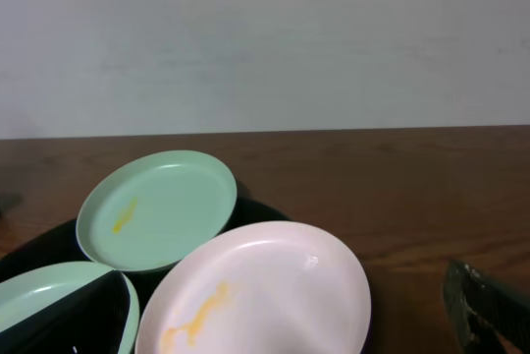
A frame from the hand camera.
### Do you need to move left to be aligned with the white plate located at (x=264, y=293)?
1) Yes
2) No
1

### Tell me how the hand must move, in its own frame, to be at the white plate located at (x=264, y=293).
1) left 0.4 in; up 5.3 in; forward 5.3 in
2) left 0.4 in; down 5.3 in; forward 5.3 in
2

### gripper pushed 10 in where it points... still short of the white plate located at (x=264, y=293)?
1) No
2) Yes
1

